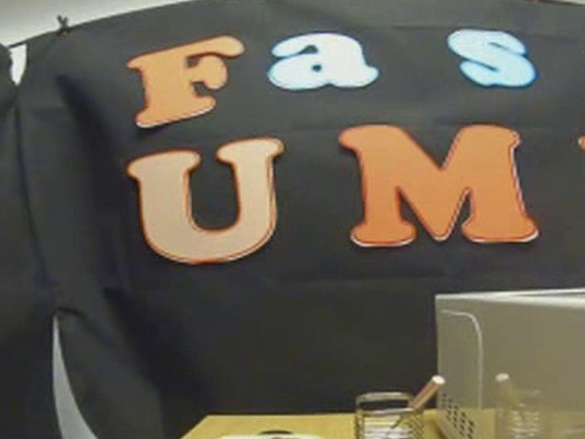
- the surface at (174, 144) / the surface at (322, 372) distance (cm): 63.9
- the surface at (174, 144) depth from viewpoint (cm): 105.8
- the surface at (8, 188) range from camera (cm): 96.2
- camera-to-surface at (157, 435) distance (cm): 95.8
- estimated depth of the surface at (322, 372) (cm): 90.4
